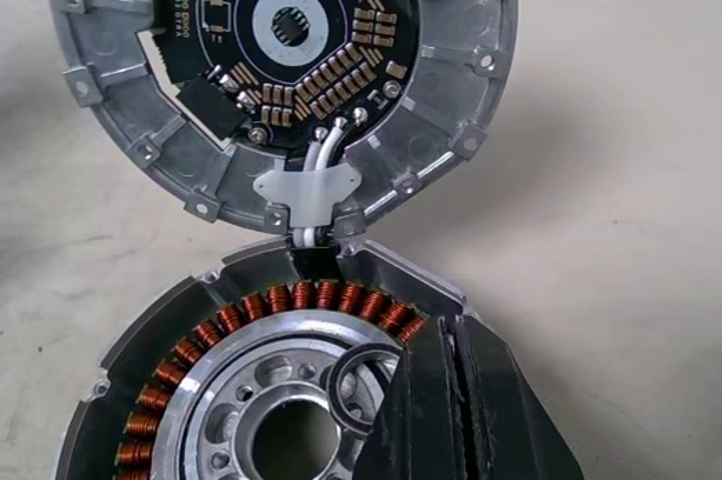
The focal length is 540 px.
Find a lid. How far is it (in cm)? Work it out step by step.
Position in the image: (311, 71)
Opposite edges: (69, 86), (503, 86)
Size in the image = 503 - 69 = 434 px
Real size ≈ 8.7 cm
Depth = focal length · real size / size in the image = 540 · 8.7 / 434 = 10.8 cm
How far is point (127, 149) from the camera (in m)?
0.12
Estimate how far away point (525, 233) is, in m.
0.15
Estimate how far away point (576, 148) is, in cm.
16.4
